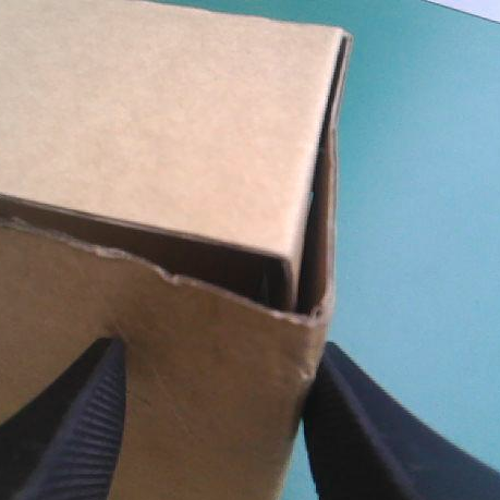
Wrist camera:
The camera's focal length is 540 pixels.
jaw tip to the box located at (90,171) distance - 53 millimeters
